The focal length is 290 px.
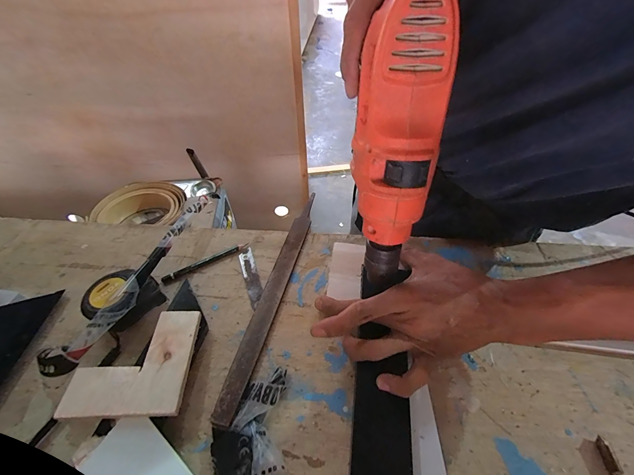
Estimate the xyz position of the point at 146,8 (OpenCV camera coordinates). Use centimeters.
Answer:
(-46.2, -62.1, 78.7)

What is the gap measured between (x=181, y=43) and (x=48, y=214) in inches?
37.75

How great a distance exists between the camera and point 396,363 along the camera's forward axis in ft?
0.852

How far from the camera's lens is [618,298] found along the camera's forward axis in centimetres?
20.3

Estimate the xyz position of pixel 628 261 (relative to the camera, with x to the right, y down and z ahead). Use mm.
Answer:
(232, 18, 216)

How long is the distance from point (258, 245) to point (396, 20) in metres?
0.282

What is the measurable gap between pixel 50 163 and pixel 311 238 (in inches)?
50.28

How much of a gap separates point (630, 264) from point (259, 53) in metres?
0.958

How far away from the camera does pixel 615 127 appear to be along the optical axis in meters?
0.181

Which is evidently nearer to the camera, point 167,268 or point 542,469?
point 542,469

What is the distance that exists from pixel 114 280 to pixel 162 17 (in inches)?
33.57

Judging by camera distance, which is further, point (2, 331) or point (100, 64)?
point (100, 64)

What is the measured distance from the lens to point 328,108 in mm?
2258

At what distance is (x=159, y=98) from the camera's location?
0.951m

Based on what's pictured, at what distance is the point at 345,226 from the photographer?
4.956 ft

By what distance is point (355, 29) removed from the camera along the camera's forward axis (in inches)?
8.13

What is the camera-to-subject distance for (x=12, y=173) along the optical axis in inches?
43.14

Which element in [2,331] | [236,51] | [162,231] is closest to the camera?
[2,331]

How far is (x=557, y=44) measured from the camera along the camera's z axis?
0.181 meters

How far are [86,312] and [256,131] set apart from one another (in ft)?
2.778

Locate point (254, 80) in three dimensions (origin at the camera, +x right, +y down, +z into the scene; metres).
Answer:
(-0.197, -0.499, 0.920)

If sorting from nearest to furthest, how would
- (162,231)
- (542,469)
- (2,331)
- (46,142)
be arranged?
(542,469), (2,331), (162,231), (46,142)
